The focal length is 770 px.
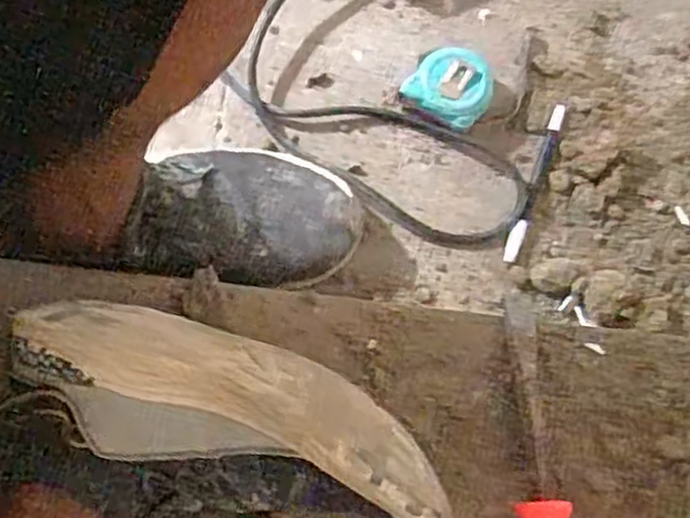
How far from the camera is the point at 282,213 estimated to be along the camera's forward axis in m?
0.59

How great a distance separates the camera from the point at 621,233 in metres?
0.64

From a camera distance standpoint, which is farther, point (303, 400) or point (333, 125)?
point (333, 125)

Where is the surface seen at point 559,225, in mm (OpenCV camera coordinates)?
(177, -28, 641)

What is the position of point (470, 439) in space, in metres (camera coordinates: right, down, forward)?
(0.083, 0.119, 0.521)

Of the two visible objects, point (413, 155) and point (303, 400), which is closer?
point (303, 400)

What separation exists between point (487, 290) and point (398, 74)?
0.660 feet

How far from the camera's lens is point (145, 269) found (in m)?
0.54

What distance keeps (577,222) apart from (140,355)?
37.7 cm

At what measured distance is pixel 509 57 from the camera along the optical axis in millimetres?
674

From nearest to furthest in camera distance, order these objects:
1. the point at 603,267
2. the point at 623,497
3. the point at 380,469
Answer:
the point at 380,469, the point at 623,497, the point at 603,267

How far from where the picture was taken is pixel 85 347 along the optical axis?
1.439ft

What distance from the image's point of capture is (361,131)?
2.144 feet

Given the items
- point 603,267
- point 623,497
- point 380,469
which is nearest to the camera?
point 380,469

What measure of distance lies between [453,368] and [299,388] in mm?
125

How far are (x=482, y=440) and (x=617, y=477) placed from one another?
0.09m

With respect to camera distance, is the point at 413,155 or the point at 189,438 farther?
the point at 413,155

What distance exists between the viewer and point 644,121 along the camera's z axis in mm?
664

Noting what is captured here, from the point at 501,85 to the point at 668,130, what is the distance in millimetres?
147

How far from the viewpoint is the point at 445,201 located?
0.64 metres

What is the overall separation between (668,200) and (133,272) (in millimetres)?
433

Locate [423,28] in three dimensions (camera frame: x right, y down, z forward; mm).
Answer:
(69, -206, 677)

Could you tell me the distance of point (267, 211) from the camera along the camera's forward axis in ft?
1.94
